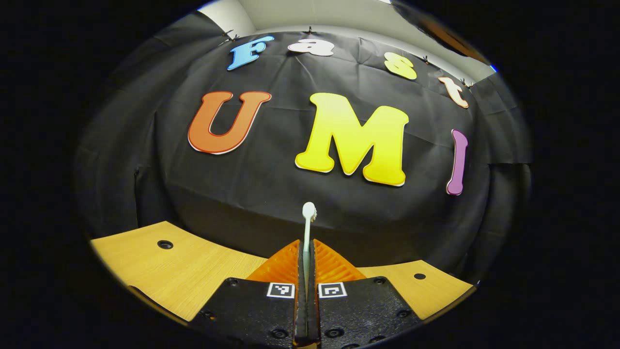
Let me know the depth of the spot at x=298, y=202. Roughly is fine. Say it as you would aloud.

Thirty-eight centimetres.

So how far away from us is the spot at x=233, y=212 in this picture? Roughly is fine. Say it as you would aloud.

Thirty-six centimetres.

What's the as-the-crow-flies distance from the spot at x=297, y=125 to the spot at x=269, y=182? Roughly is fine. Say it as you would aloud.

Twenty centimetres.

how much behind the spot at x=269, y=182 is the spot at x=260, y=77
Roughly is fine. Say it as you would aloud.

Seven centimetres.

